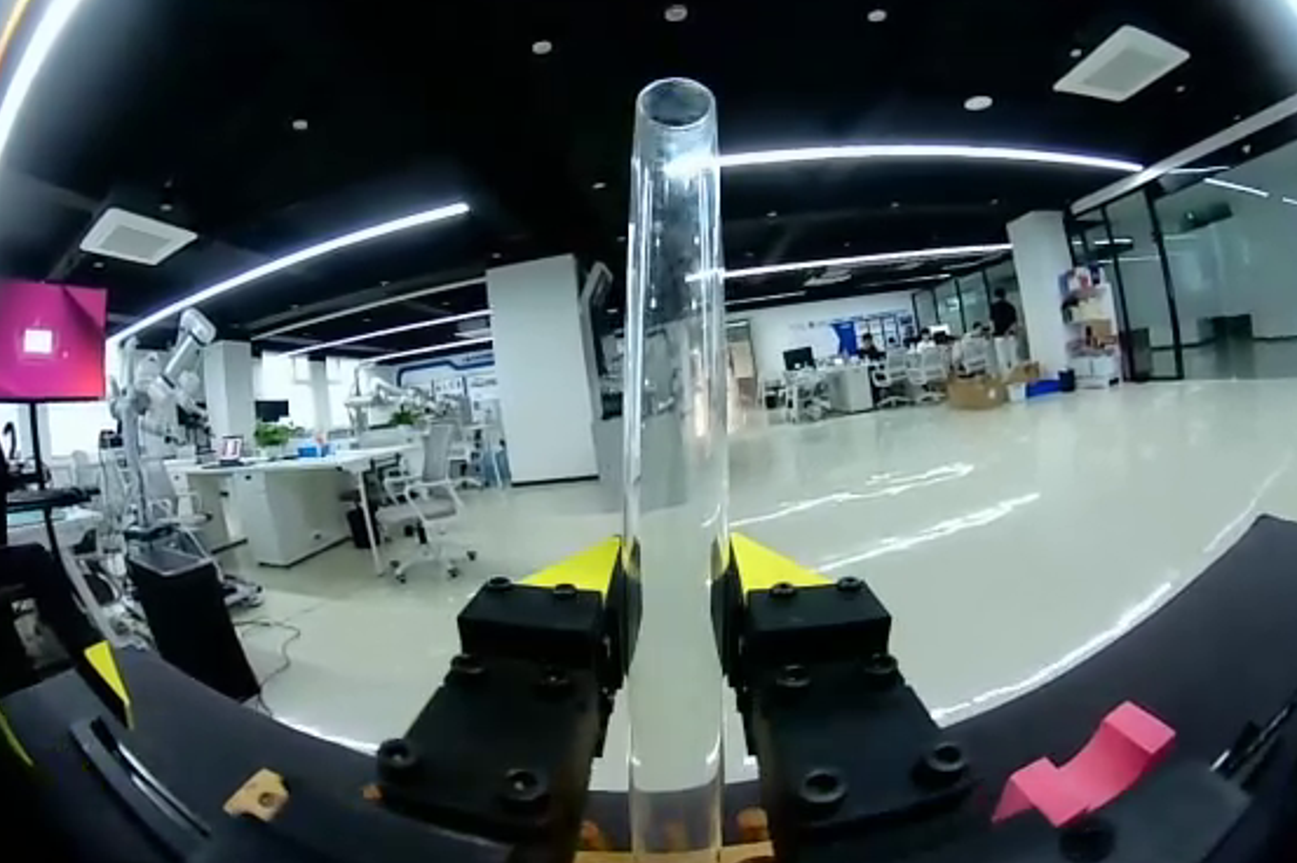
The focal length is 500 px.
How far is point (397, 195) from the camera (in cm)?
306.8
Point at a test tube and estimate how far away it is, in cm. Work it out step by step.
Pixel: (676, 542)
Endpoints: (625, 493), (725, 493)
Apparent span = 725 − 625 = 100 px
Real span ≈ 2.2 cm
Distance = focal length × real span / apparent span = 500 × 2.2 / 100 = 11.0 cm
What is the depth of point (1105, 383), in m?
4.368
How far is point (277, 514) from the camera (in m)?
2.469
